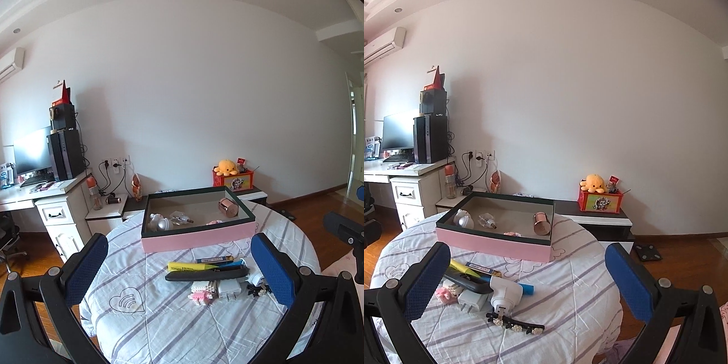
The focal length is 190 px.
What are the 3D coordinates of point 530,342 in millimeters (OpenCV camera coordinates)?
(-14, 227, 189)

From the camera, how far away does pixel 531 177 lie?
5.097ft

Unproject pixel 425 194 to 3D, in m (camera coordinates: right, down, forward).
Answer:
(-0.827, 0.079, 1.087)

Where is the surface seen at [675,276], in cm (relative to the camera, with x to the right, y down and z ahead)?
(115.7, 78.1, 116.5)

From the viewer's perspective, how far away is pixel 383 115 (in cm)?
139.0

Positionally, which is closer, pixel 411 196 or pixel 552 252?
pixel 552 252

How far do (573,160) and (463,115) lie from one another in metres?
1.011

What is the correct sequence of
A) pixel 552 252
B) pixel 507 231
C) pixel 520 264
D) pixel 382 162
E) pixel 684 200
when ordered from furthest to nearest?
pixel 684 200 → pixel 382 162 → pixel 507 231 → pixel 552 252 → pixel 520 264

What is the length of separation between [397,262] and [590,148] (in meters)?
1.454

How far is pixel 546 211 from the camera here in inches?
23.62

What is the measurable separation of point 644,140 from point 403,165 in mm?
2006

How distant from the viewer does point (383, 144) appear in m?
1.309

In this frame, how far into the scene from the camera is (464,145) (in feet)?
4.880

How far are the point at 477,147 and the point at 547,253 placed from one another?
1.337m

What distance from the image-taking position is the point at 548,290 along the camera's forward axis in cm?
30.0

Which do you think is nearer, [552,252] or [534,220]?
[552,252]

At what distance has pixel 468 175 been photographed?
5.050ft

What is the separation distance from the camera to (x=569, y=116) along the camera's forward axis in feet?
4.651

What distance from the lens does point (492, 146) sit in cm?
148.9

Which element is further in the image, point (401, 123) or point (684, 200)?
point (684, 200)

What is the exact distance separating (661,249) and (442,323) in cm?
198.0

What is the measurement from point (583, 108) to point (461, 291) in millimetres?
1460

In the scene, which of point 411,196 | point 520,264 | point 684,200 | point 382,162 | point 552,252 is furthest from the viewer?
point 684,200
